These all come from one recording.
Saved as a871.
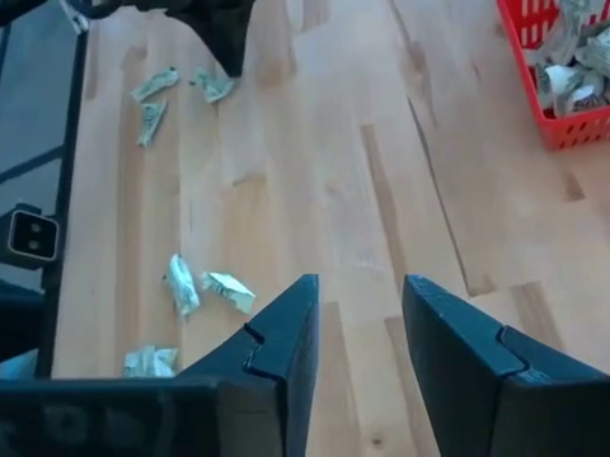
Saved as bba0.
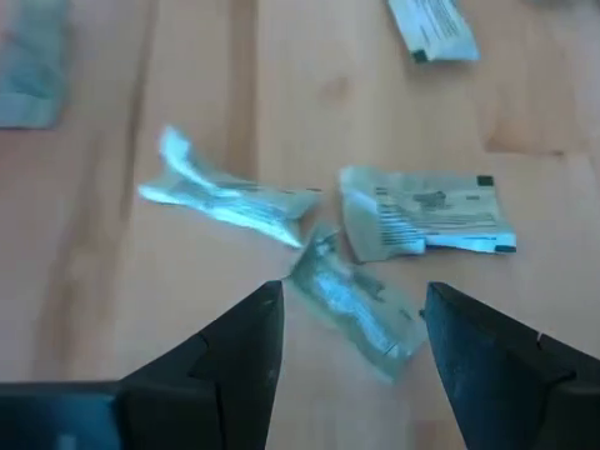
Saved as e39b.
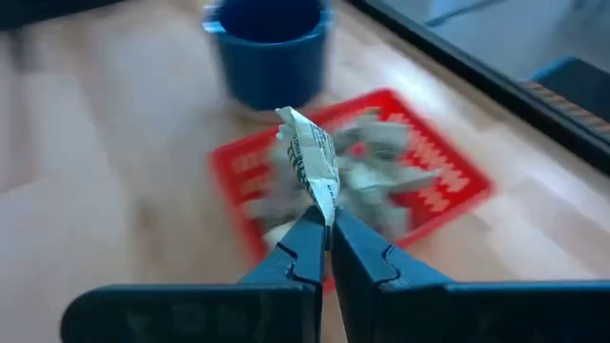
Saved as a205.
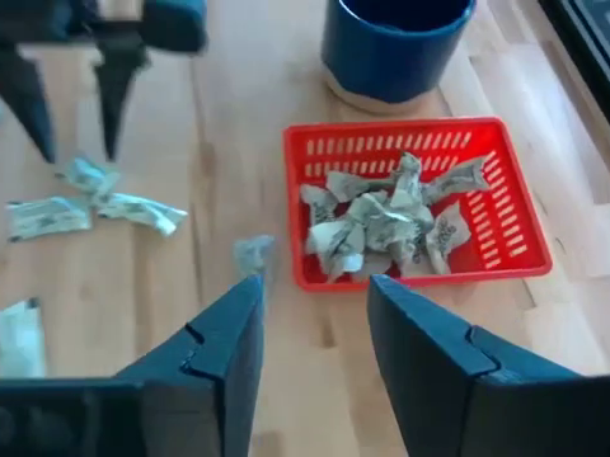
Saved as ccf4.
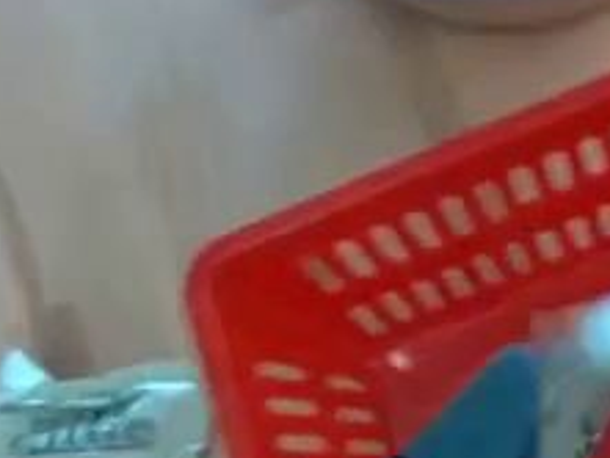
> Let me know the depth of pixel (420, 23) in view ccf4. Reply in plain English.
Close to 233 mm.
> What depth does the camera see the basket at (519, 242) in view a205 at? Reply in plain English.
Depth: 269 mm.
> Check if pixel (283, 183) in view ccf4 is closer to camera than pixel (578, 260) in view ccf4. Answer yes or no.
no
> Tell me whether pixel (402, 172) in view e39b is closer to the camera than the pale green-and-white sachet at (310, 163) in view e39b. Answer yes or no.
no
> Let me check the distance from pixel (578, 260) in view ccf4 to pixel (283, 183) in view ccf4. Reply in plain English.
79 mm
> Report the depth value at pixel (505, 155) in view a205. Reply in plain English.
Roughly 283 mm from the viewpoint.
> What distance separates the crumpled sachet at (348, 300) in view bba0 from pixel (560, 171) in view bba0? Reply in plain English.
100 mm
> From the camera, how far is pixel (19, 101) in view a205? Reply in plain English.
The depth is 257 mm.
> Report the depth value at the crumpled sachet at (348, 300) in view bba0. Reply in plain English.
About 123 mm from the camera.
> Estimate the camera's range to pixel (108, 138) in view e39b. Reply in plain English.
Approximately 288 mm.
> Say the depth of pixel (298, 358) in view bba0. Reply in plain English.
Its depth is about 123 mm.
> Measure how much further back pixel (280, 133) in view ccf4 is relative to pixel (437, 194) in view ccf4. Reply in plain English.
74 mm.
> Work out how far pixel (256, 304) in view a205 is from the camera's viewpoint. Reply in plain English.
It's roughly 87 mm from the lens.
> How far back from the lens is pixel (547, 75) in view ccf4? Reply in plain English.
The depth is 215 mm.
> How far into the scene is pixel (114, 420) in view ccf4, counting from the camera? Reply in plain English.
Roughly 222 mm from the viewpoint.
